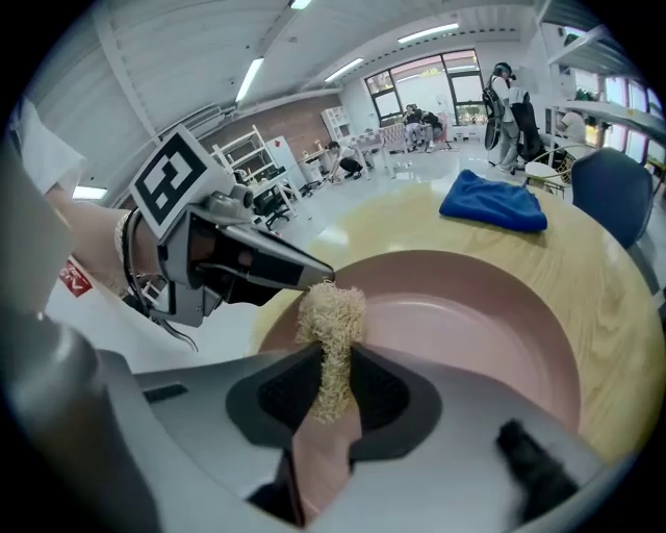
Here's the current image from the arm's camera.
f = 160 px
**What distance is the surface at (458, 323) from the camera at? Give it in centimetres. Round it. Just the number.**
11

**Of the two, the surface at (220, 171) and the surface at (359, 153), which is closest to the camera?**
surface at (220, 171)

**I need to know if the surface at (383, 165) is closer than 730 cm to the camera. Return a boolean.**
True

**Please report the distance between the lens and the surface at (212, 179). Give it in centimetres. Round it. Just the number.**
8

**Depth reading at the surface at (415, 131)? Give it in centimetres. Round it. Just the number.**
271

**Given 6 cm, is the surface at (313, 319) nearer the camera than that? Return a boolean.**
False

